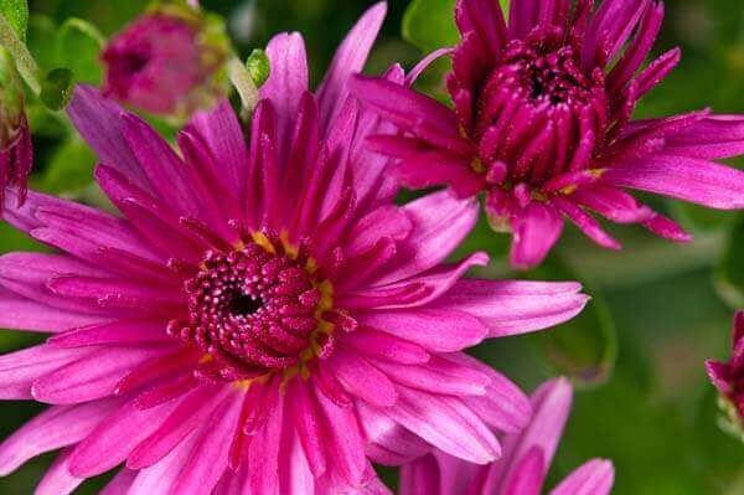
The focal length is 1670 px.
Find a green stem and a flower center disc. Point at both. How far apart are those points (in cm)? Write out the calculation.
Green stem: at (243, 86), depth ≈ 19.9 cm
Flower center disc: at (252, 308), depth ≈ 21.1 cm
Offset in the image plane ≈ 2.7 cm
Depth offset = 21.1 - 19.9 = 1.2 cm
Distance = √(offset in the image plane² + depth offset²) = √(2.7² + 1.2²) = 3.0 cm
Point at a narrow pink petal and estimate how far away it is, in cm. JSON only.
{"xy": [515, 304], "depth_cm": 20.1}
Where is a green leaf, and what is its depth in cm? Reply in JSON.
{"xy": [578, 335], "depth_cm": 24.6}
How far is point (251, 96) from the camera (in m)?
0.202
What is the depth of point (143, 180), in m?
0.212
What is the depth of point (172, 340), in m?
0.213
